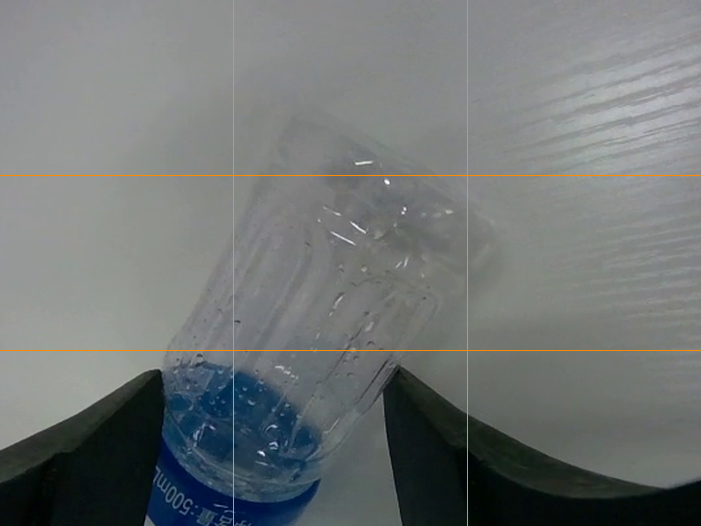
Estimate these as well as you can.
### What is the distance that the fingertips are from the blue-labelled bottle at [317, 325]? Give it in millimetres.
Distance is 26 mm.

